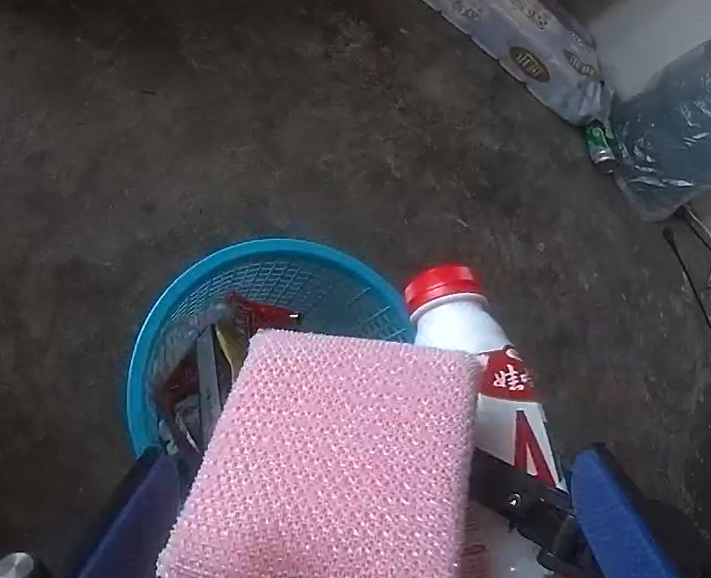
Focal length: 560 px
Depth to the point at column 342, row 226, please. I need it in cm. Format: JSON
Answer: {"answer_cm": 71.3}
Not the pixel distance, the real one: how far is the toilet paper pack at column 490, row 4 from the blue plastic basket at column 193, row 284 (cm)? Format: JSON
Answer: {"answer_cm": 80.7}
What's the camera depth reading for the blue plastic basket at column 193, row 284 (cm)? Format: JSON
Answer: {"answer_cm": 39.3}
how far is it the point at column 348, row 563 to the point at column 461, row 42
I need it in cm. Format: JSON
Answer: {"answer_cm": 102.4}
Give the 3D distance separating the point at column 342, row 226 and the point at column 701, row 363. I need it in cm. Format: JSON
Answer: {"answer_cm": 84.7}
